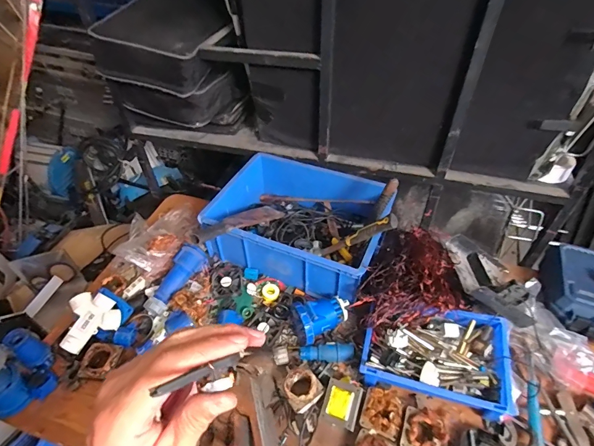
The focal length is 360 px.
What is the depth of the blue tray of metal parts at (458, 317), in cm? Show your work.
Edges: (362, 346), (512, 371)
Physical size ≈ 35.3 cm
Size in the image = √((512 - 362)² + (371 - 346)²) = 152 px
Distance from the camera = focal length · physical size / size in the image = 360 · 35.3 / 152 = 83.6 cm
